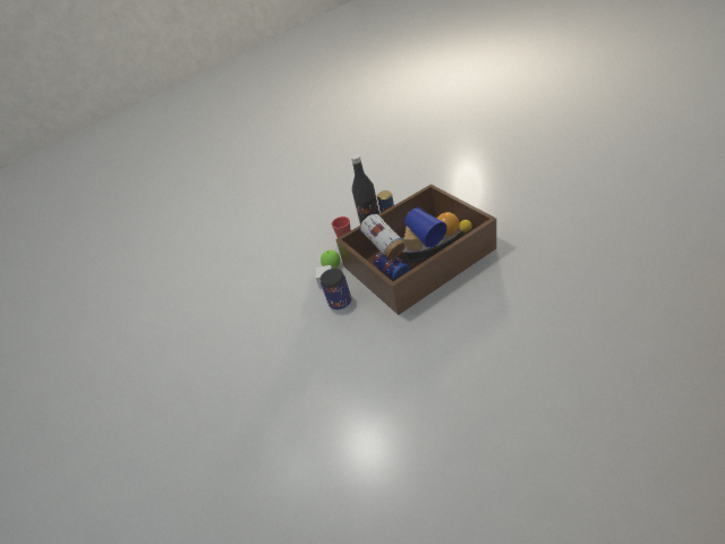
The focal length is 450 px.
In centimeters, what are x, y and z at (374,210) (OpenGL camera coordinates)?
(4.1, 21.0, -153.7)

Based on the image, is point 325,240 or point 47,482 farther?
point 325,240

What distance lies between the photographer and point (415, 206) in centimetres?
155.2

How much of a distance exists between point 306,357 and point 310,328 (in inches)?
4.21

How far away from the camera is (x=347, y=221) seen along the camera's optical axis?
1574mm

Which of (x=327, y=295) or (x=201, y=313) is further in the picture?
(x=201, y=313)

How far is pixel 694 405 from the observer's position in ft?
3.168

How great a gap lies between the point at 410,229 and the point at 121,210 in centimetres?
149.0

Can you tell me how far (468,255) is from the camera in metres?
1.367

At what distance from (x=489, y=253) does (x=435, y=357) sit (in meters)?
0.430

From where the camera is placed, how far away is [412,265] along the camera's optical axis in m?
1.451

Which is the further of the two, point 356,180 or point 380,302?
point 356,180

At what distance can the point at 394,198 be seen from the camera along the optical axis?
175.1 cm

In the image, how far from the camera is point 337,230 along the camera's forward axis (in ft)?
5.059

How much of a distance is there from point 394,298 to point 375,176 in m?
0.796

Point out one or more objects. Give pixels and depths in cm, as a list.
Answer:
- bottle (363,190): 147.7 cm
- cup (424,224): 132.6 cm
- jar (391,265): 137.6 cm

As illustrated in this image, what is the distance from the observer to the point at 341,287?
51.90 inches

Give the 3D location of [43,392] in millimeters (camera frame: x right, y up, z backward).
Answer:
(-966, -366, -1367)
